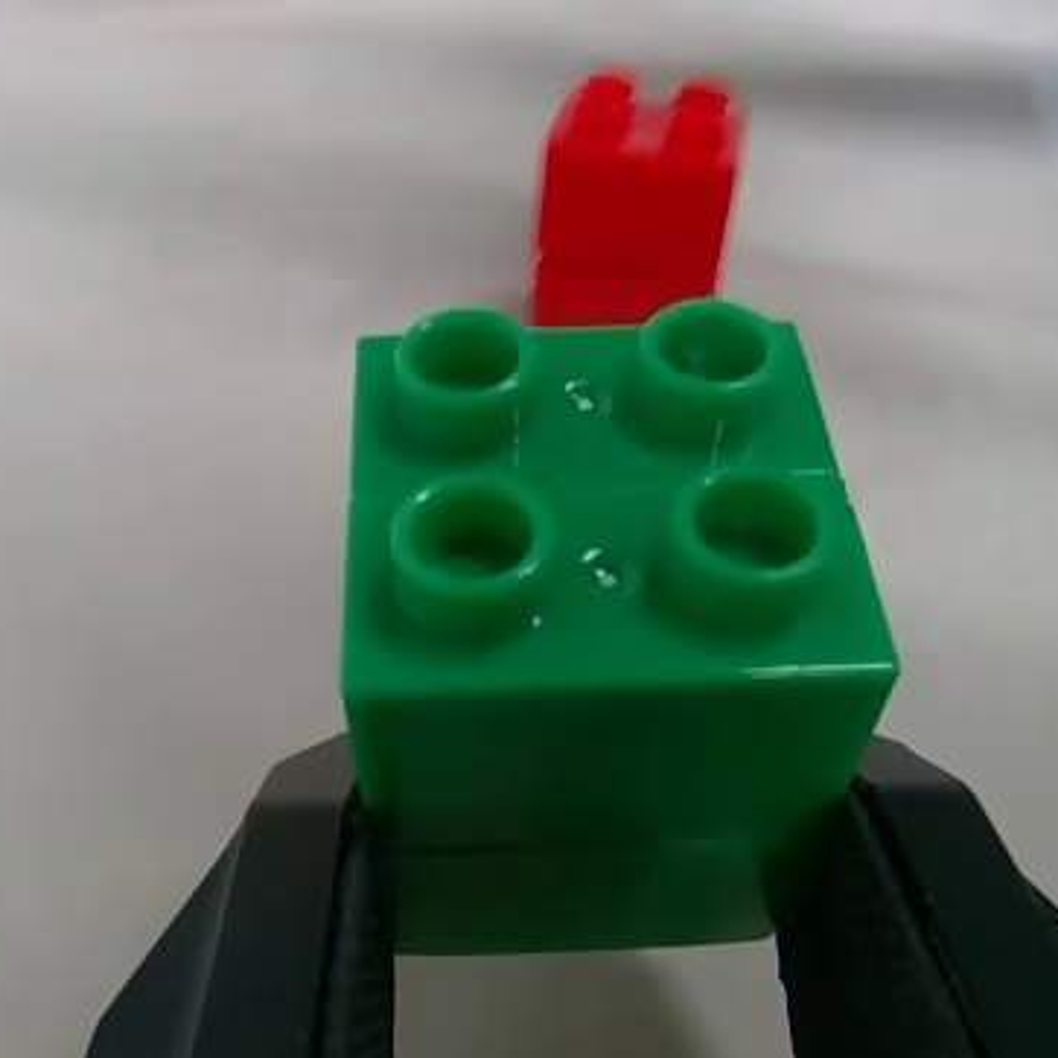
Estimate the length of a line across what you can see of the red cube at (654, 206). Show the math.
True size ≈ 3.0 cm
Endpoints: (540, 194), (729, 214)
Size in pixels = sqrt((729 - 540)^2 + (214 - 194)^2) = 190 px
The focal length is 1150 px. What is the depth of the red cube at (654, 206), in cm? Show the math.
Depth = focal length * true size / size in pixels = 1150 * 3.0 / 190 = 18.2 cm
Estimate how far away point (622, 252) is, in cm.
18.4
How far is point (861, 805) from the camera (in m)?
0.080
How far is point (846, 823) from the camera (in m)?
0.080
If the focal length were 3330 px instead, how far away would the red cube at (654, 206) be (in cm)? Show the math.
Depth = focal length * true size / size in pixels = 3330 * 3.0 / 190 = 52.6 cm
